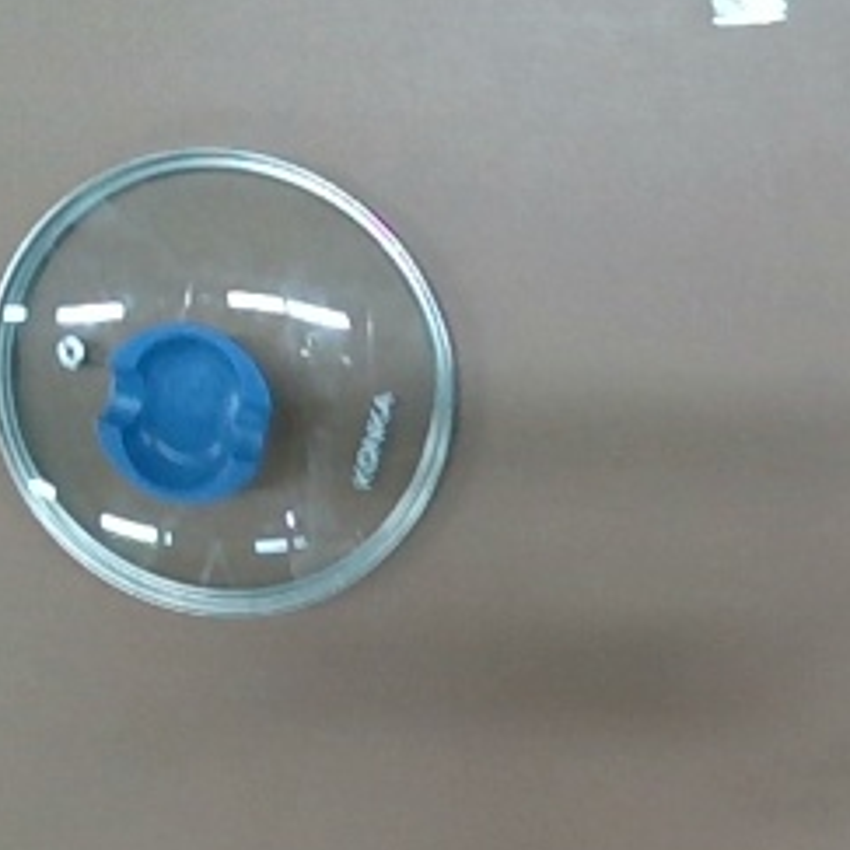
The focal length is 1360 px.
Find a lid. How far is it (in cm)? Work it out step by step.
Location: (218, 362)
Endpoints: (220, 152), (220, 613)
Span in pixels = 613 - 152 = 461 px
True span ≈ 17.2 cm
Distance from the camera = focal length × true span / span in pixels = 1360 × 17.2 / 461 = 50.7 cm
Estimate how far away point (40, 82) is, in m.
0.48
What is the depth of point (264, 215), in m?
0.48
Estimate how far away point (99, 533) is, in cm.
51.3
